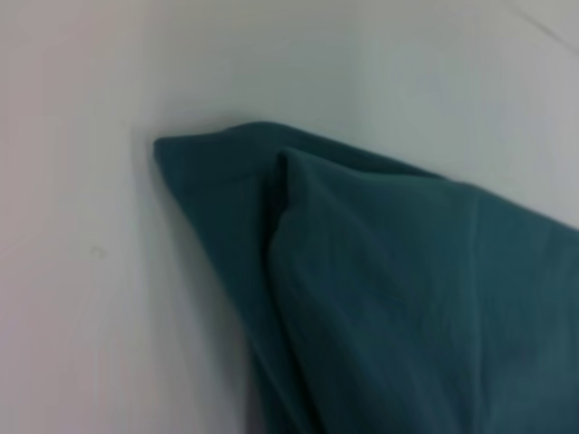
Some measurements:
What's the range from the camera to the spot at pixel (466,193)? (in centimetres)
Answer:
approx. 31.0 centimetres
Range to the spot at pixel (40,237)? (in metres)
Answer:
approx. 0.171 metres
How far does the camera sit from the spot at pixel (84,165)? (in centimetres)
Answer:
approx. 18.4 centimetres
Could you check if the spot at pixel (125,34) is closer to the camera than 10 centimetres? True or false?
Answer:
false
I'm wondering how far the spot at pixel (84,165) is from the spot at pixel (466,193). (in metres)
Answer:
approx. 0.210 metres
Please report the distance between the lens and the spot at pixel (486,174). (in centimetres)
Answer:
approx. 33.7 centimetres
